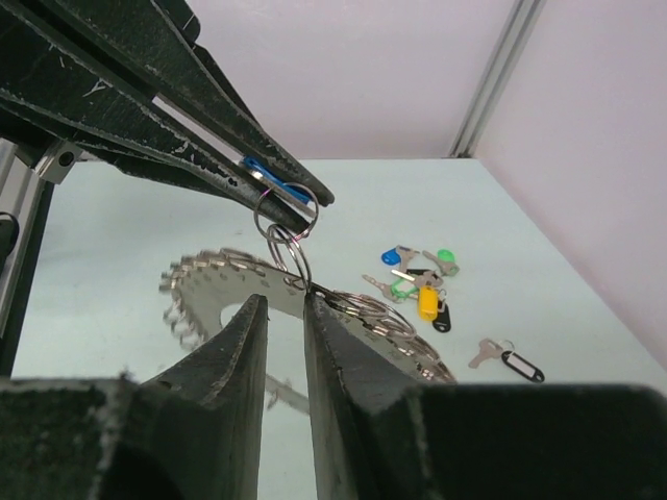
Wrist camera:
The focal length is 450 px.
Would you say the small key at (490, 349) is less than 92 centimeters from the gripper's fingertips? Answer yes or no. Yes.
